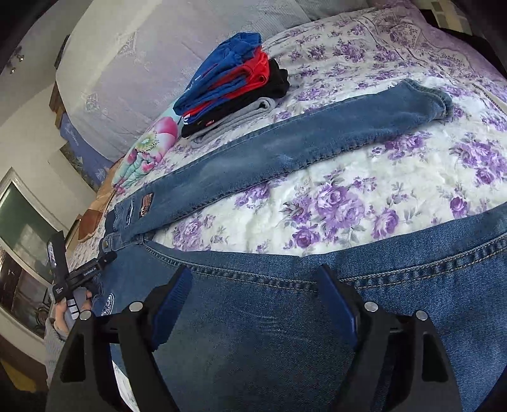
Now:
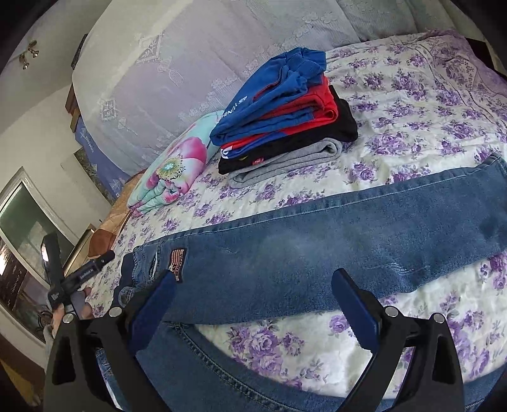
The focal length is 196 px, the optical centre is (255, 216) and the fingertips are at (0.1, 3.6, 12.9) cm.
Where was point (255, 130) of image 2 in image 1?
[205, 98]
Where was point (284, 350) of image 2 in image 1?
[203, 227]
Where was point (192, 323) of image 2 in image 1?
[151, 233]
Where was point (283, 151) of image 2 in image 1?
[228, 113]
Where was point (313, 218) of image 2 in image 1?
[237, 147]
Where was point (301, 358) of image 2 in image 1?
[212, 229]
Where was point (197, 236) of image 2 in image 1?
[161, 181]
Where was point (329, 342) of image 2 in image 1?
[232, 213]
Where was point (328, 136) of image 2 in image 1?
[262, 96]
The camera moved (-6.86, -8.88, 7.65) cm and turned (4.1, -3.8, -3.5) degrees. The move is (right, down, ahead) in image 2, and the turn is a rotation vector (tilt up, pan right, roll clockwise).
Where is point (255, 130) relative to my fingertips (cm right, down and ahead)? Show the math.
In image 1: (205, 98)
Lens distortion: too large to triangulate
Depth ≈ 30.8 cm
Right of the camera ≈ 0.0 cm
Down from the camera ≈ -14.5 cm
From the fingertips = (right, down, depth) − fingertips = (0.0, -14.5, 30.8) − (0.1, 3.6, 12.9) = (-0.1, -18.1, 17.9) cm
Between the fingers? no
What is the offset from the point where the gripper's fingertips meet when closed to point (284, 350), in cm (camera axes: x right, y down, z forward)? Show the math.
In image 1: (203, 227)
Lens distortion: too large to triangulate
Depth ≈ 13.7 cm
Right of the camera ≈ 2.5 cm
Down from the camera ≈ 11.4 cm
From the fingertips = (right, down, depth) − fingertips = (2.5, 11.4, 13.7) − (0.1, 3.6, 12.9) = (2.4, 7.8, 0.8) cm
Between the fingers? no
